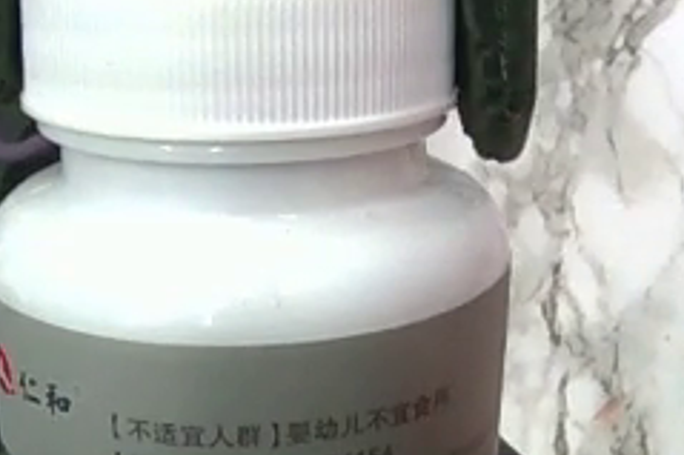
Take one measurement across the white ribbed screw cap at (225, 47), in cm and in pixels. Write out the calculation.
Actual span: about 3.6 cm
Opposite edges: (21, 47), (450, 47)
Span in the image = 450 - 21 = 429 px
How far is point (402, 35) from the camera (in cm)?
9.0
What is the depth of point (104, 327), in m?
0.09
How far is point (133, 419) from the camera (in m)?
0.09
